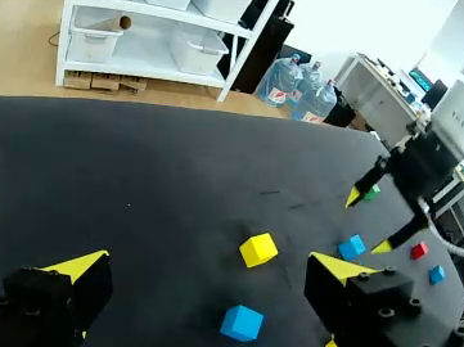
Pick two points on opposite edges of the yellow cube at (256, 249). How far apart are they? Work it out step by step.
True size ≈ 4.0 cm
Endpoints: (242, 257), (272, 242)
Size in pixels = sqrt((272 - 242)^2 + (257 - 242)^2) = 34 px
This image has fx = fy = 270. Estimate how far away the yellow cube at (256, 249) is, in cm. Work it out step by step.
Depth = focal length * true size / size in pixels = 270 * 4.0 / 34 = 31.8 cm
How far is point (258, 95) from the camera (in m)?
2.173
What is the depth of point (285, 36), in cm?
174.9
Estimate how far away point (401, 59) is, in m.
2.522
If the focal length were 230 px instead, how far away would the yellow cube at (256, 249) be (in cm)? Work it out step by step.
Depth = focal length * true size / size in pixels = 230 * 4.0 / 34 = 27.1 cm
